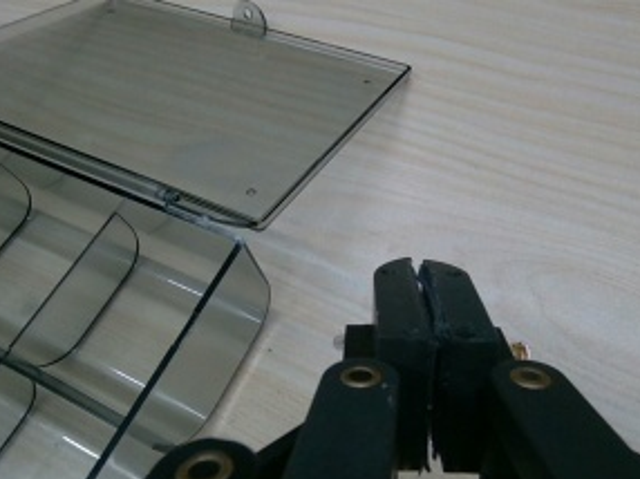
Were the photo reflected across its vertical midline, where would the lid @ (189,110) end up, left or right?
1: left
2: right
2

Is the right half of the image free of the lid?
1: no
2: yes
2

